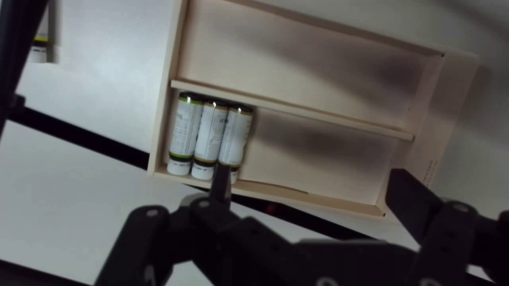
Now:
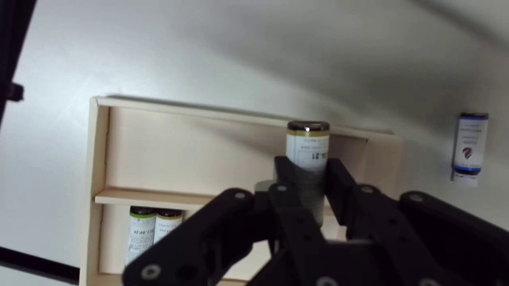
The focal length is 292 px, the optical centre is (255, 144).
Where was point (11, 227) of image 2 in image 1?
[85, 110]
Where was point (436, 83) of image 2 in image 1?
out of view
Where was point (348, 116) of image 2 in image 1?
[424, 30]
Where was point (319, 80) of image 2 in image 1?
out of view
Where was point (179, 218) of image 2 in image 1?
[248, 114]
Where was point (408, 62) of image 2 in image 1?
out of view
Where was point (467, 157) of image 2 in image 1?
out of view
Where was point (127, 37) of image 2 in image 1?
out of view
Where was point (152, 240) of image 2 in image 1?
[219, 135]
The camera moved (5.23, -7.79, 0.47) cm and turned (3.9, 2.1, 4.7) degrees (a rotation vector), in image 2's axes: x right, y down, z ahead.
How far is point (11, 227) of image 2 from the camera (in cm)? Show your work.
In image 1: (85, 110)
Lens distortion: small
Corrected for the turn = (85, 110) rotated by (-3.9, -2.1, -4.7) degrees = (70, 144)
Disparity in y = 144 - 227 = -83 px
Pixels from centre = 144 - 144 = 0 px
Depth = (focal length · move down - pixels from centre · move ahead) / disparity = (292 · (-7.79) - 0 · 0.47) / (-83) = (-2274.68 - 0) / (-83) = -2274.68 / (-83) = 27.4 cm
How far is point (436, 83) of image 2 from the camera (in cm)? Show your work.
In image 1: out of view, so can't triangulate
Depth ≈ 30.5 cm
